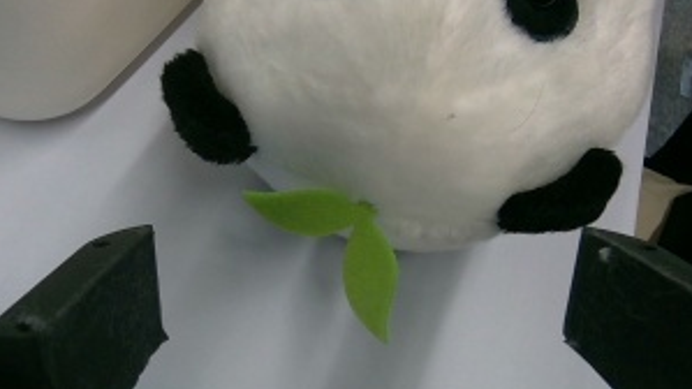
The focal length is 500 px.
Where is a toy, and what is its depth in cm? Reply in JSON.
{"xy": [415, 72], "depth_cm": 11.9}
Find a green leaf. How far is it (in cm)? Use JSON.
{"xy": [371, 260], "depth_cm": 14.7}
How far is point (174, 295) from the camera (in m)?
0.175
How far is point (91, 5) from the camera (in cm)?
16.4
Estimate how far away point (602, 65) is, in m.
0.126
